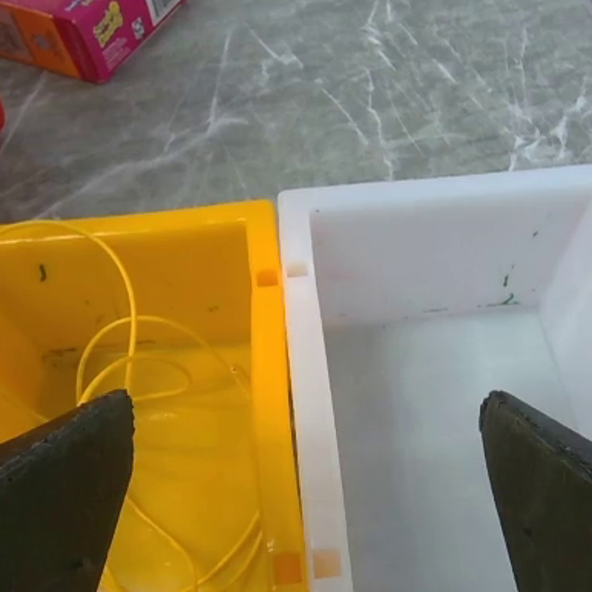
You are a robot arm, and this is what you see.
To line up with the white bin at (444, 292), the gripper should sidestep right.
Left/right direction to push the white bin at (444, 292) to the yellow bin at (31, 296): left.
